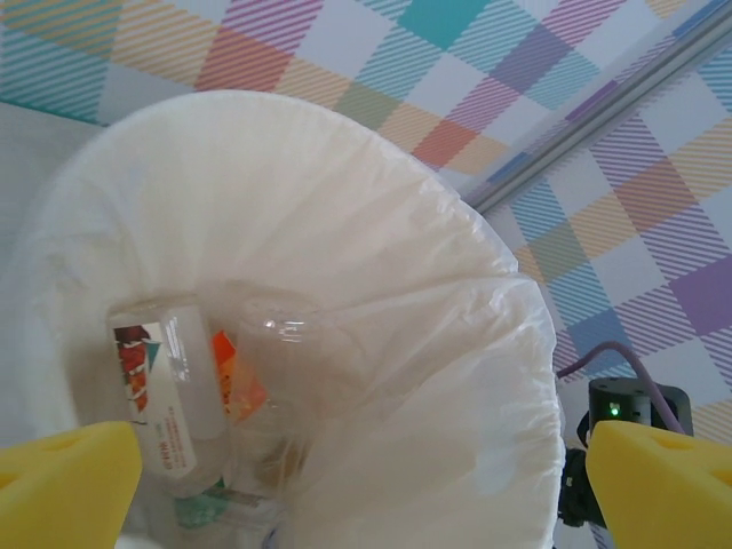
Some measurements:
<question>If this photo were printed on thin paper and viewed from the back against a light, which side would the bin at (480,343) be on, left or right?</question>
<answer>Left</answer>
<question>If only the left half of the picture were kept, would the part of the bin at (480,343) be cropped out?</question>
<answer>Yes</answer>
